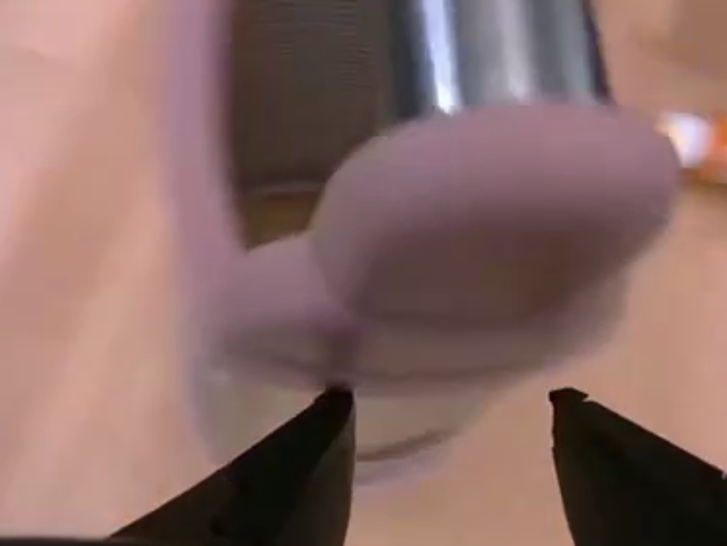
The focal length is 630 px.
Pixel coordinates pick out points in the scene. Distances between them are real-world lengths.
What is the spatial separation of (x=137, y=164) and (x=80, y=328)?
0.271 ft

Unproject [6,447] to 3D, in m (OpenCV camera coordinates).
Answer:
(-0.151, 0.074, 0.269)

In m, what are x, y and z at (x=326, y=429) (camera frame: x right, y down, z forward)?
(-0.005, 0.022, 0.087)

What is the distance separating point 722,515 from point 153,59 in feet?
1.081

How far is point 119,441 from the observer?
275 mm

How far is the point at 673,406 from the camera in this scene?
31.0 centimetres

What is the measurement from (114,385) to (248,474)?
0.232 m

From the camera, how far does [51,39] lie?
324 millimetres

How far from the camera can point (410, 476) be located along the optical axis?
0.285m

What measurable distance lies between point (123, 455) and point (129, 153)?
0.142m

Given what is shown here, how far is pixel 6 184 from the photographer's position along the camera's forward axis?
0.300 metres

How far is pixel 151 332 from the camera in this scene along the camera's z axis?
289mm

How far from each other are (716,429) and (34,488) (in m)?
0.322

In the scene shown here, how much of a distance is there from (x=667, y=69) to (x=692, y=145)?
2.38 inches

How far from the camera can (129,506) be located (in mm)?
268

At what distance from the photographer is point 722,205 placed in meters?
0.346

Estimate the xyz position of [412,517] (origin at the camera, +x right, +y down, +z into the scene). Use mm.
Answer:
(22, 111, 280)

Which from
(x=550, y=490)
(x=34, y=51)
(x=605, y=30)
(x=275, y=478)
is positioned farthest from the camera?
(x=605, y=30)

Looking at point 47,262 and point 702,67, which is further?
point 702,67

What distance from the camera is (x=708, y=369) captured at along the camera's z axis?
1.044 feet

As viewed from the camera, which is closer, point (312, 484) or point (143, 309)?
point (312, 484)

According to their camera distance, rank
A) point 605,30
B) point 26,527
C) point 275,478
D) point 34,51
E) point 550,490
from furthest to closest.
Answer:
point 605,30, point 34,51, point 550,490, point 26,527, point 275,478
